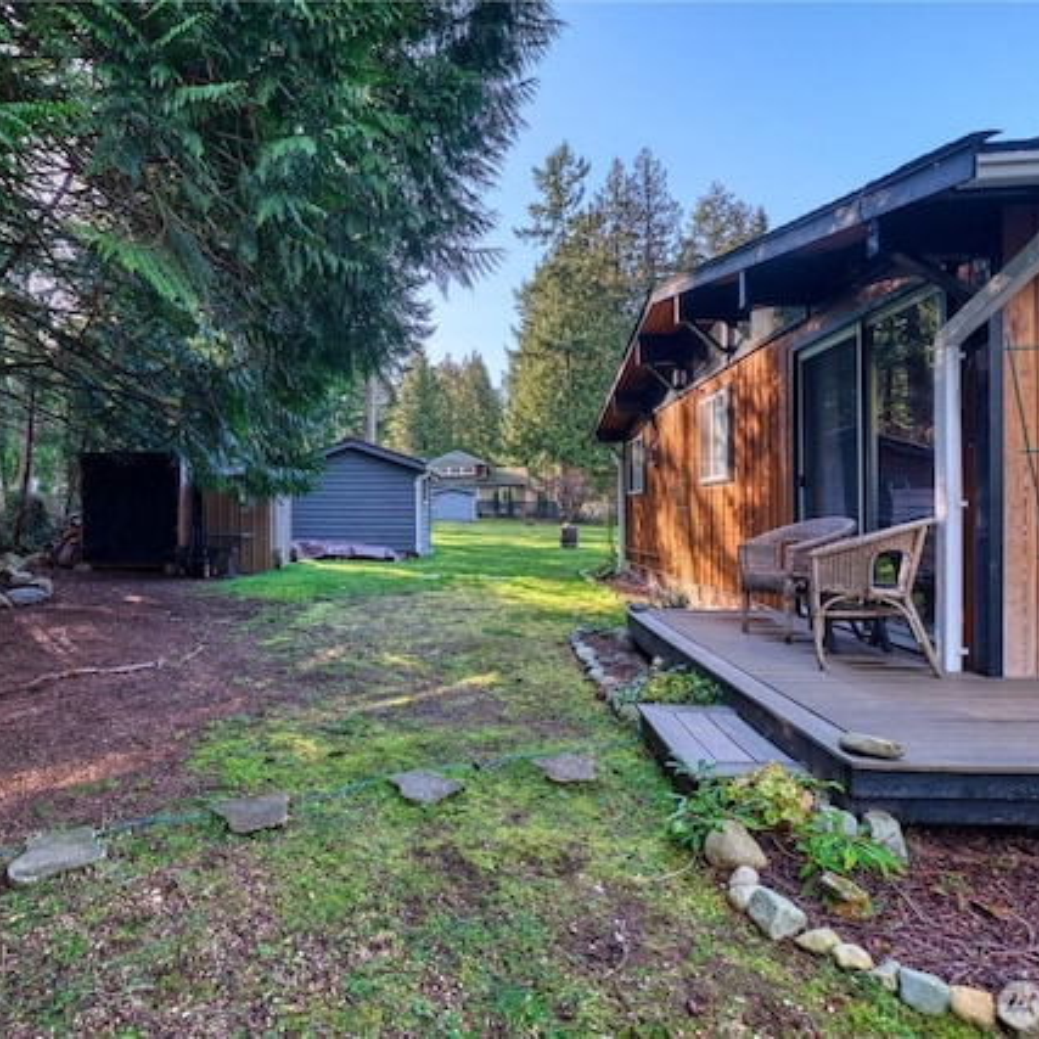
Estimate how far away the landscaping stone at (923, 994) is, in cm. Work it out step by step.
Opposite edges: (897, 985), (950, 1000)
Real size ≈ 13.4 cm
Size in the image = √((950 - 897)² + (1000 - 985)²) = 55 px
Focal length ≈ 690 px
Distance = focal length × real size / size in the image = 690 × 13.4 / 55 = 168.1 cm
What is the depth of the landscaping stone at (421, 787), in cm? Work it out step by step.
Opposite edges: (390, 784), (463, 784)
Real size ≈ 30.9 cm
Size in the image = 463 - 390 = 73 px
Distance = focal length × real size / size in the image = 690 × 30.9 / 73 = 292.1 cm
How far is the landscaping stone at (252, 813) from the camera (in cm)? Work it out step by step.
Opposite edges: (215, 813), (290, 803)
Real size ≈ 28.7 cm
Size in the image = √((290 - 215)² + (813 - 803)²) = 76 px
Distance = focal length × real size / size in the image = 690 × 28.7 / 76 = 260.6 cm
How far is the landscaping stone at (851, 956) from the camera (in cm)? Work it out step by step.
Opposite edges: (832, 955), (872, 959)
Real size ≈ 10.7 cm
Size in the image = √((872 - 832)² + (959 - 955)²) = 40 px
Distance = focal length × real size / size in the image = 690 × 10.7 / 40 = 184.6 cm
